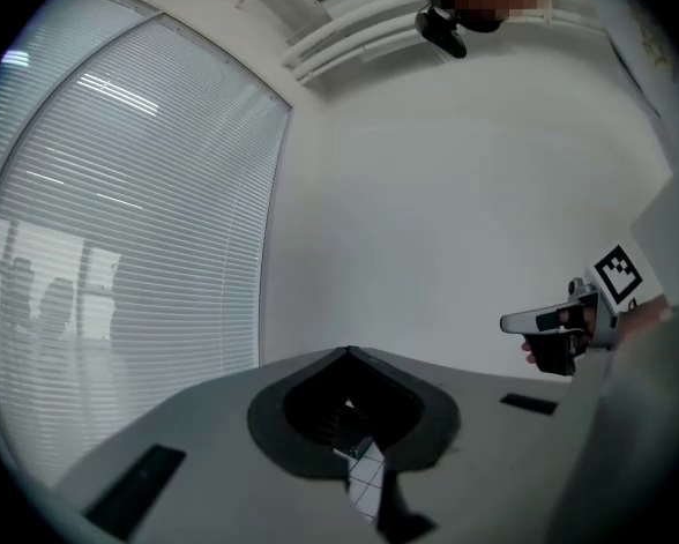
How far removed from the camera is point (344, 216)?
89.8cm

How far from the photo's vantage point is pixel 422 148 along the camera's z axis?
713 mm

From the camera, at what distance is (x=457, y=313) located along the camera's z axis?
1.867ft

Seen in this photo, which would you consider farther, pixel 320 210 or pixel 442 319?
pixel 320 210

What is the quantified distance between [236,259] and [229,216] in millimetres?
180

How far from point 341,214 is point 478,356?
2.944 feet

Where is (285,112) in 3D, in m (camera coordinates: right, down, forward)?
(-0.361, -1.053, 0.875)

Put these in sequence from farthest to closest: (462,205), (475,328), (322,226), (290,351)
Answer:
(322,226)
(290,351)
(462,205)
(475,328)

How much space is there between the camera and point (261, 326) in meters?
0.692

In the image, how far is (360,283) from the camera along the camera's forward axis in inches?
31.39

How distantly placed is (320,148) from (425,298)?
3.972ft

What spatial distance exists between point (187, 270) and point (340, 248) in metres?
0.667

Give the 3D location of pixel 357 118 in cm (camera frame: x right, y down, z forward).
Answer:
(12.2, -107.1, 96.5)

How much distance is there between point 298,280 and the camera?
90.0 cm

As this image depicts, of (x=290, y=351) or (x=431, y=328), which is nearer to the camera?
(x=431, y=328)

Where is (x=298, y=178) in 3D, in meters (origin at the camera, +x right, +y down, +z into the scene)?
(-0.247, -0.558, 0.947)

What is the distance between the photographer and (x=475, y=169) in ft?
1.886

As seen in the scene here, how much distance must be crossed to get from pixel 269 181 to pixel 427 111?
3.233 feet

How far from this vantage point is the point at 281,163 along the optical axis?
83.7cm

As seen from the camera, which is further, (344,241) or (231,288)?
(344,241)

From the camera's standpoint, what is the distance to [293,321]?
0.841m

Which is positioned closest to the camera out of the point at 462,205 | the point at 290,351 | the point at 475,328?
the point at 475,328

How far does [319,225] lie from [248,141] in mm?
589
